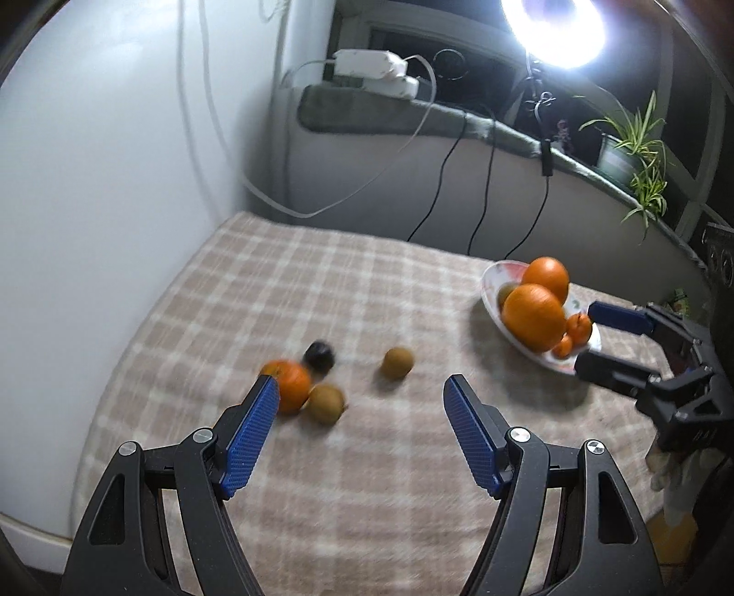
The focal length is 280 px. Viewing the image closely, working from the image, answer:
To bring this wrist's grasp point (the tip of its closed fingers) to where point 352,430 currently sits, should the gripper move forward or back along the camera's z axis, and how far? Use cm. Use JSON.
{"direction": "forward", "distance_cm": 5.8}

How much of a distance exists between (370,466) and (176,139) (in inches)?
13.43

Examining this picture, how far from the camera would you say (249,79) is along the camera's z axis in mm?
284

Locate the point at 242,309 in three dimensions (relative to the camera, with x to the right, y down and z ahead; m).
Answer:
(-0.115, 0.004, 0.256)

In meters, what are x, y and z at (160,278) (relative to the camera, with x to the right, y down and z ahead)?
(-0.213, -0.028, 0.243)

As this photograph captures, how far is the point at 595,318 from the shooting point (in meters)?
0.163

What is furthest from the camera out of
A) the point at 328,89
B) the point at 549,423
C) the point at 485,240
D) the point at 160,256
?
the point at 485,240

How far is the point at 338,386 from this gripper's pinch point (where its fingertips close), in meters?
0.093

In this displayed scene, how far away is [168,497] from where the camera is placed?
0.394 ft

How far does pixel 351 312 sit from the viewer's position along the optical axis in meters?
0.276

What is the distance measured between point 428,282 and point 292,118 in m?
0.362

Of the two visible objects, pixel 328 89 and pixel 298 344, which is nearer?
pixel 298 344

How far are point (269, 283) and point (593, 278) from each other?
2.326ft

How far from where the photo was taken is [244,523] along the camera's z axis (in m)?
0.125

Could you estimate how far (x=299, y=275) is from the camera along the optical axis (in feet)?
0.994

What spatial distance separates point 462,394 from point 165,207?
0.988ft

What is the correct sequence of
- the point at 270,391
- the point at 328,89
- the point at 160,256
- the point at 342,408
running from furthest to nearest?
1. the point at 328,89
2. the point at 160,256
3. the point at 342,408
4. the point at 270,391

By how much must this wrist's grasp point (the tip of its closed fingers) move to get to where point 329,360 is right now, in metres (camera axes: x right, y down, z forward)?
(-0.025, 0.009, 0.089)

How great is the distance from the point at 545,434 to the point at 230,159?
19.43 inches

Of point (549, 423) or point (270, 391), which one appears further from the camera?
point (549, 423)

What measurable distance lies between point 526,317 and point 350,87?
0.438m

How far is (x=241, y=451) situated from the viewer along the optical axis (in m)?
0.073

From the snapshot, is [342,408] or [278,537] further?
[342,408]

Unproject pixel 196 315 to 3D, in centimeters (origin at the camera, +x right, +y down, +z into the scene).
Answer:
(-16.0, 1.0, 24.0)

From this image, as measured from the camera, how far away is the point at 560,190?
41.1cm

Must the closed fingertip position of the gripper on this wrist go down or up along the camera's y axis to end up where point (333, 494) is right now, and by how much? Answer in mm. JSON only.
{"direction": "down", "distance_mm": 88}

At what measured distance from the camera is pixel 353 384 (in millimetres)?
220
